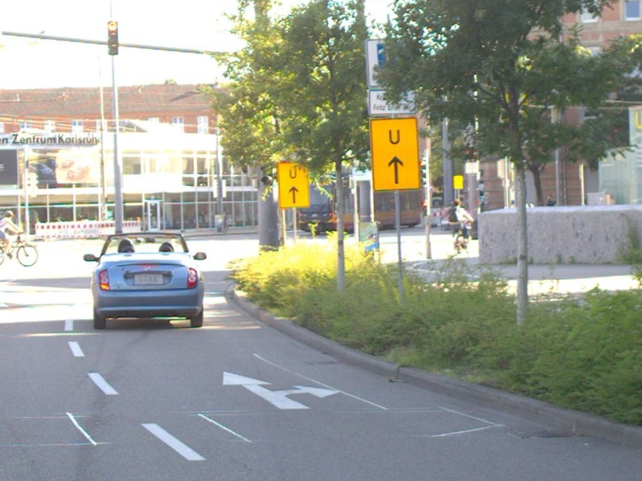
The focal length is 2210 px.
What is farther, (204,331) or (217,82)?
(217,82)

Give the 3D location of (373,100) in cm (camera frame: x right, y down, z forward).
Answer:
(77, -204, 3271)

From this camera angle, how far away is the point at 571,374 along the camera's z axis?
57.1 feet

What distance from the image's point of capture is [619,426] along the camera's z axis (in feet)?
52.3

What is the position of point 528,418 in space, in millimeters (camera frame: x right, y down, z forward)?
(1671, 1427, 17938)

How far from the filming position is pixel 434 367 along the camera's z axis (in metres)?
22.2

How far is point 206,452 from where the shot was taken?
1519cm

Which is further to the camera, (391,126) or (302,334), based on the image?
(302,334)

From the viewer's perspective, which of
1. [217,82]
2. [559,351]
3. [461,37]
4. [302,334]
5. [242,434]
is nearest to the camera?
[242,434]

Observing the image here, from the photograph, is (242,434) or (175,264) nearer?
(242,434)

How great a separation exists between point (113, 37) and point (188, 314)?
20426mm

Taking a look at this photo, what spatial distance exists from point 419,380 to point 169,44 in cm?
3079

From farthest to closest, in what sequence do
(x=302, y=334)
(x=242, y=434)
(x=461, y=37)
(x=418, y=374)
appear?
(x=302, y=334) > (x=418, y=374) > (x=461, y=37) > (x=242, y=434)

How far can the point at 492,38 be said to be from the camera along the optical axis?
68.2ft

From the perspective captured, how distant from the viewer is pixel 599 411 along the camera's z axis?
663 inches

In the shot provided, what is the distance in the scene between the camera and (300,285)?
3490 cm

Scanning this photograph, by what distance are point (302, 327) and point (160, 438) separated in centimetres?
1518

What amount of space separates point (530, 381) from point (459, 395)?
1330 mm

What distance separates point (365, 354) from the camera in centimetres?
2539

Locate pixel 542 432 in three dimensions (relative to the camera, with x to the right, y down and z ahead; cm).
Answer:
(166, 143, 1669)

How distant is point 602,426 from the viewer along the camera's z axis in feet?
53.5

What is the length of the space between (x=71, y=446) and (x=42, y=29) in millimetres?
36577

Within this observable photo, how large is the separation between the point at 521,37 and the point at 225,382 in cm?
465
